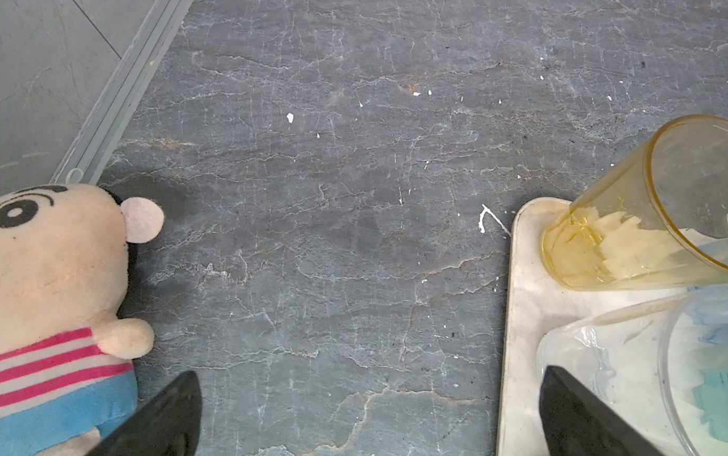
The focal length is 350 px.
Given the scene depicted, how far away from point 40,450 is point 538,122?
43.1 cm

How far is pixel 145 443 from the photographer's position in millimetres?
78

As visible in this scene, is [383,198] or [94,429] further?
[383,198]

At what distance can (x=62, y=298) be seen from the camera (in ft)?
0.716

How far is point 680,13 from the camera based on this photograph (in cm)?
38.6

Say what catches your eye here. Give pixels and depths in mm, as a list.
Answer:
- striped-shirt doll [23,309]: 210 mm

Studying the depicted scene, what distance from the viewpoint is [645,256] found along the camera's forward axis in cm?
19.0

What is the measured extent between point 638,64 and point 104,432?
1.816 ft

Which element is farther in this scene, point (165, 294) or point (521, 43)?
point (521, 43)

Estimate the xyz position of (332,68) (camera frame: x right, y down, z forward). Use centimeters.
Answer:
(-3.3, -15.5, 35.3)

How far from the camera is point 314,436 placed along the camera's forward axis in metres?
0.267

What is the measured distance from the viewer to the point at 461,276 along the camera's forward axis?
0.299 m

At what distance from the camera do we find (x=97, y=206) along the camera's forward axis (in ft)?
0.778

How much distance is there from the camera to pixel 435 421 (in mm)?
271

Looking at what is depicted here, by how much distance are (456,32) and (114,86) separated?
0.385m

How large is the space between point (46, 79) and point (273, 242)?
0.886 ft

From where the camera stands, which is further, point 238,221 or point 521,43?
point 521,43

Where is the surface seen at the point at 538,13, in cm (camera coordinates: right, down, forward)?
(20.1, -23.1, 37.9)
